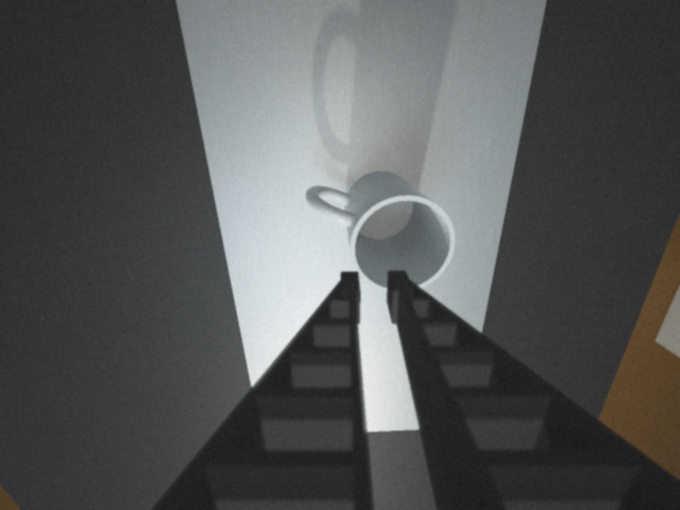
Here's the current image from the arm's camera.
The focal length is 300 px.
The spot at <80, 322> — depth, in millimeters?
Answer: 341 mm
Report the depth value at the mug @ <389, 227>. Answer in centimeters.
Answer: 29.9 cm
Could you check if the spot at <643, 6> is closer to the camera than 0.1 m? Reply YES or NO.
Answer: NO
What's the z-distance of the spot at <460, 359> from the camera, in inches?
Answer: 2.7 in
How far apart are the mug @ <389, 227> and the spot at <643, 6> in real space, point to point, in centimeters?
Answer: 25.9 cm
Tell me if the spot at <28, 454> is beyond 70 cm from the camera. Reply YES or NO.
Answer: NO
